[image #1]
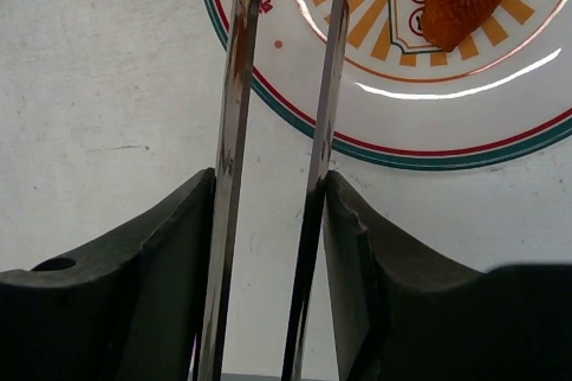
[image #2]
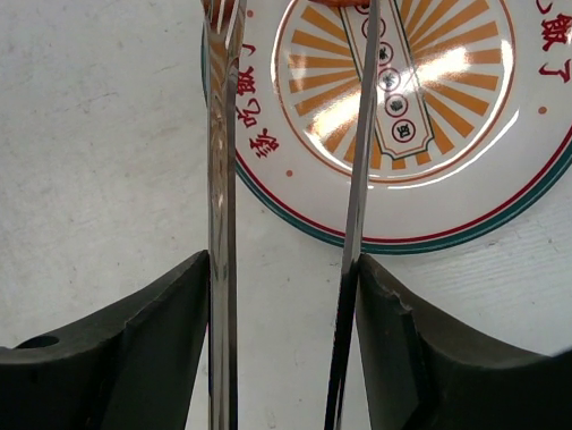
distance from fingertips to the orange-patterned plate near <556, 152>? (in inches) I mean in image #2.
5.9 inches

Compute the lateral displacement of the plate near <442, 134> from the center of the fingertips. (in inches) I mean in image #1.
2.9 inches right

